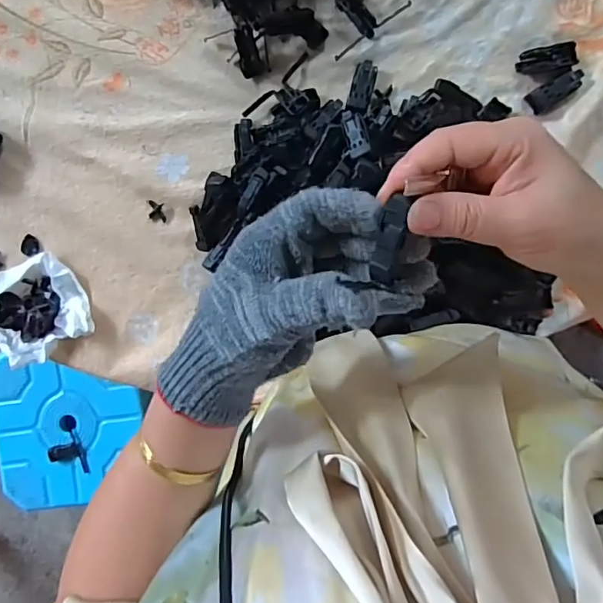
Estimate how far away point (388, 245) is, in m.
0.24
